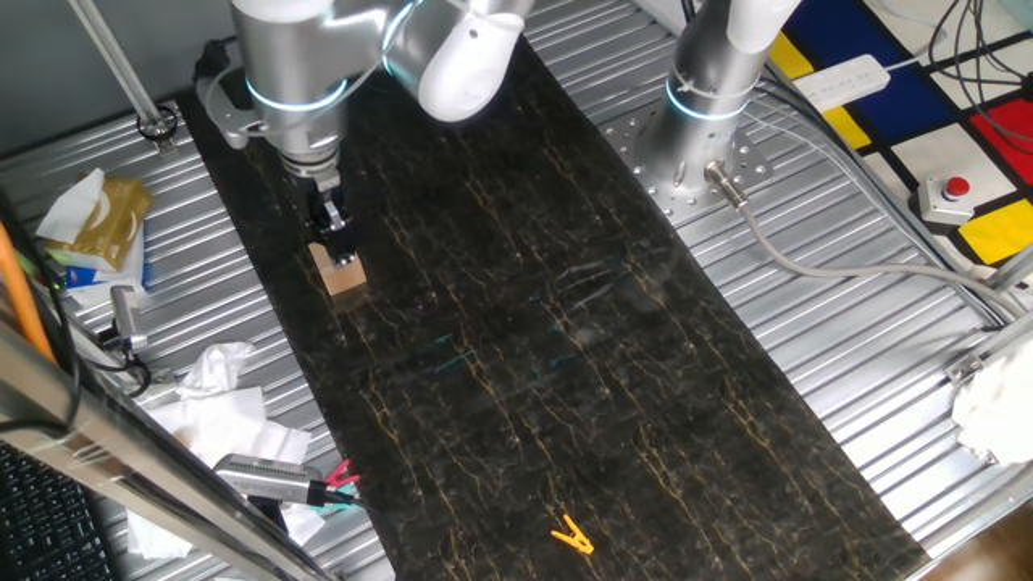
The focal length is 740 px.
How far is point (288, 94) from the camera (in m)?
0.73
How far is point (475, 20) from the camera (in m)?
0.67
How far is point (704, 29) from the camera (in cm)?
96.9
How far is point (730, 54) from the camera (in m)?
0.97
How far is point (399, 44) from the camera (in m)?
0.71
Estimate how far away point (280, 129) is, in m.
0.78
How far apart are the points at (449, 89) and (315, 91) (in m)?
0.14
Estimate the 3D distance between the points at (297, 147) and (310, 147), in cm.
1.3
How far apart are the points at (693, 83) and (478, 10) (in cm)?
46.6
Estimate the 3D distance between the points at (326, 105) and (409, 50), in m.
0.12
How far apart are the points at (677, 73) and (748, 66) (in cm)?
10.4
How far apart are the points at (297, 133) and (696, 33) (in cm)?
54.1
